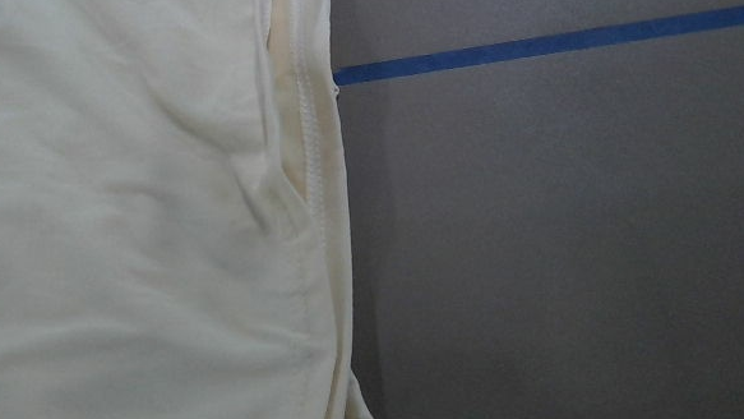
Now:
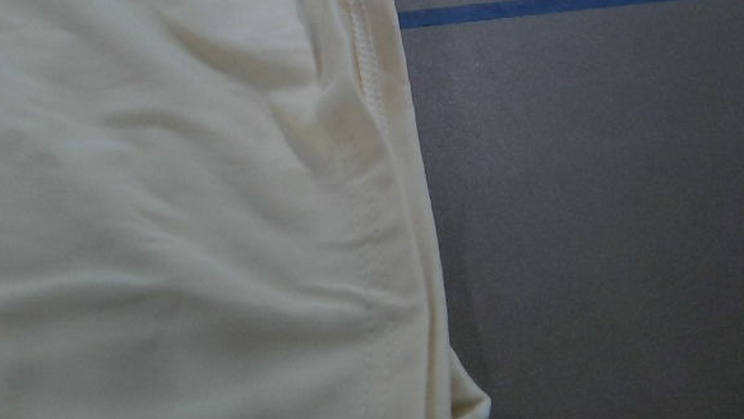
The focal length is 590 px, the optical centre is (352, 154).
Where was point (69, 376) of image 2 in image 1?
[83, 398]
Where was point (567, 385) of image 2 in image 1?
[437, 410]
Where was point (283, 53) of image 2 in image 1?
[241, 121]
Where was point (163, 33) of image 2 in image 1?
[147, 105]
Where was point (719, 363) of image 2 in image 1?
[559, 398]
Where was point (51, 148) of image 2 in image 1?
[63, 219]
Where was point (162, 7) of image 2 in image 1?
[146, 76]
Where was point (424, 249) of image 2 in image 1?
[340, 299]
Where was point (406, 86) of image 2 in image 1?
[342, 147]
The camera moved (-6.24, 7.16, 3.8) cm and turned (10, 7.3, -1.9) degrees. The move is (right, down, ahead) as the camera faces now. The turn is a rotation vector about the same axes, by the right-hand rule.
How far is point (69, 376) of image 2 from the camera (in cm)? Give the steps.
Match in image 1: (83, 398)
Lens distortion: small
Corrected for the turn = (83, 398) rotated by (-10, -7.3, 1.9) degrees = (-59, 542)
Disparity in y = 542 - 376 = 166 px
Pixels from centre = 542 - 154 = 388 px
Depth = (focal length * move down - pixels from centre * move ahead) / disparity = (590 * 7.16 - 388 * 3.8) / 166 = (4224.4 - 1474.4) / 166 = 2750 / 166 = 16.6 cm
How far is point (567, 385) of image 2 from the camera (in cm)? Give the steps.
Match in image 1: (437, 410)
Lens distortion: small
Corrected for the turn = (437, 410) rotated by (-10, -7.3, 1.9) degrees = (355, 542)
Disparity in x = 355 - 567 = -212 px
Pixels from centre = 355 - 352 = 3 px
Depth = (focal length * move right - pixels from centre * move ahead) / disparity = (590 * (-6.24) - 3 * 3.8) / (-212) = (-3681.6 - 11.4) / (-212) = -3693 / (-212) = 17.4 cm
